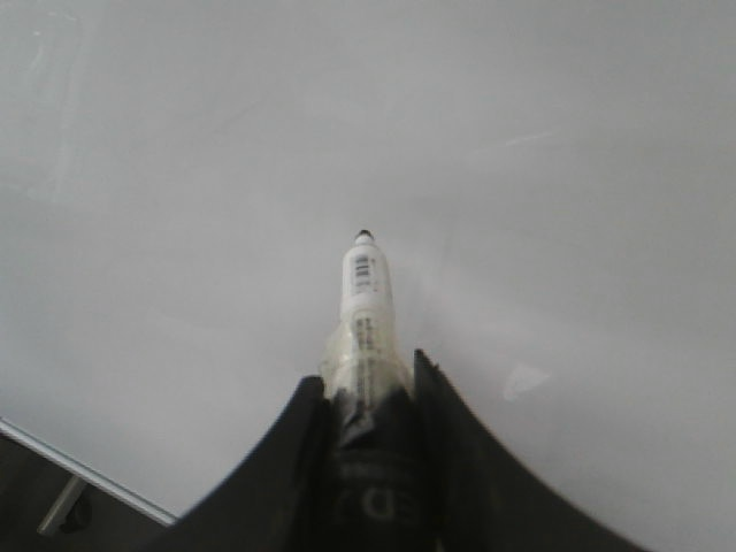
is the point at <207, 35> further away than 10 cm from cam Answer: Yes.
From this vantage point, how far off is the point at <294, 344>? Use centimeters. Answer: It's about 31.1 cm away.
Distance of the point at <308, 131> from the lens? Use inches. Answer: 9.9 in, roughly.
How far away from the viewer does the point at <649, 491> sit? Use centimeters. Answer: Approximately 24.6 cm.
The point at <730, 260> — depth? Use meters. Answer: Somewhere near 0.197 m.
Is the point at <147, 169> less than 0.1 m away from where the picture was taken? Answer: No.
